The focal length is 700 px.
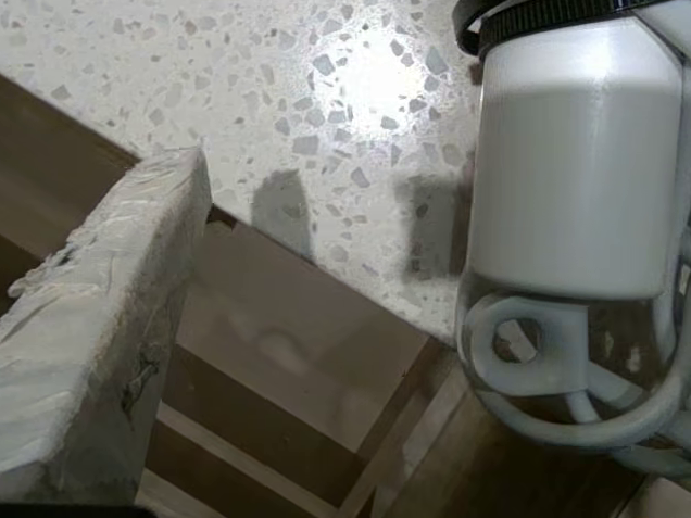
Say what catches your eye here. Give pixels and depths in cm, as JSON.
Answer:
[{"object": "handle", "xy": [580, 169], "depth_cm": 10.9}]

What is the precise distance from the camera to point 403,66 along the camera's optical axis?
16.3cm

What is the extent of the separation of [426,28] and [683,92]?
6.8 centimetres

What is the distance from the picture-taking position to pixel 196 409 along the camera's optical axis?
78.0 cm

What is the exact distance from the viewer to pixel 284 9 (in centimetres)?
16.5

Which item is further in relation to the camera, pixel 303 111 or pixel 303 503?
pixel 303 503

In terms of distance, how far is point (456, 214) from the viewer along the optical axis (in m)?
0.17

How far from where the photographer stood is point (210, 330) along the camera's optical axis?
789 millimetres

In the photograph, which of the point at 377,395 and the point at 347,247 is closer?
the point at 347,247

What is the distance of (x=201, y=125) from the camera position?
17.1cm

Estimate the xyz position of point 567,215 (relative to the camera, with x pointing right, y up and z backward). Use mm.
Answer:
(36, 7, -111)

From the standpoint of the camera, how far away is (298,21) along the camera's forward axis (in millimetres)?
165

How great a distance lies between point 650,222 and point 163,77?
0.387ft

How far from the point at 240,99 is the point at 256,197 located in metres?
0.02

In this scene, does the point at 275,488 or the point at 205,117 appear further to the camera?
the point at 275,488

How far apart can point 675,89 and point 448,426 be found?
0.69m

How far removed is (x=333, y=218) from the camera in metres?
0.17

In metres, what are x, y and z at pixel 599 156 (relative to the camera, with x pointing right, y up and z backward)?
(0.041, 0.016, -0.108)
